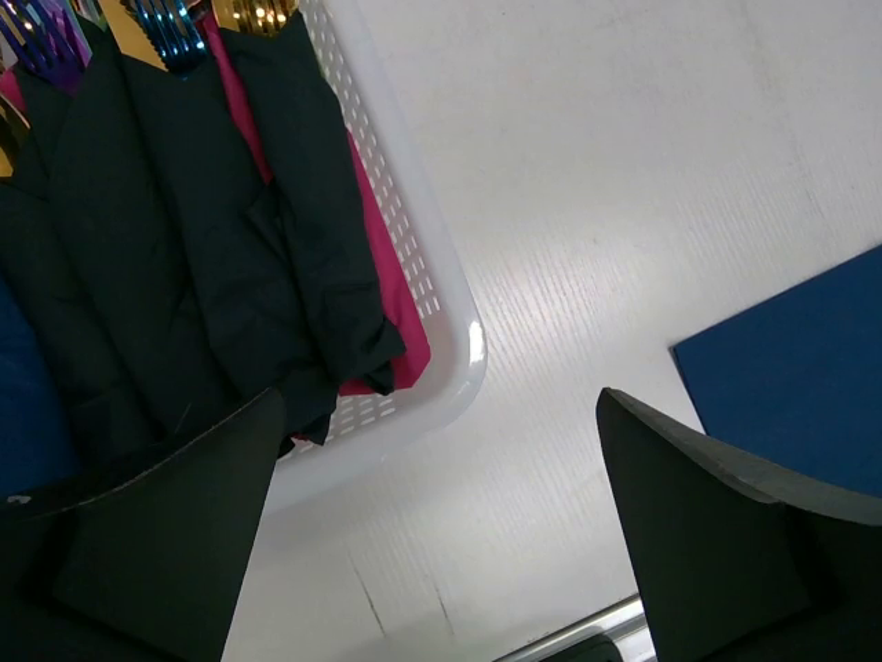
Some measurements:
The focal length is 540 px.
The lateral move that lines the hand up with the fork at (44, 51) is 17.9 cm to the left.
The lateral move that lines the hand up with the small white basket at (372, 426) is 3.0 cm to the left.
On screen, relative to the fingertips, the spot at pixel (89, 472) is lower.
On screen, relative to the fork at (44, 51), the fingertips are lower.
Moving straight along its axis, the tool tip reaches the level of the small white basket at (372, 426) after 4.2 cm.
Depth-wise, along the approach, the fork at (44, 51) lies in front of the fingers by 17.2 cm.
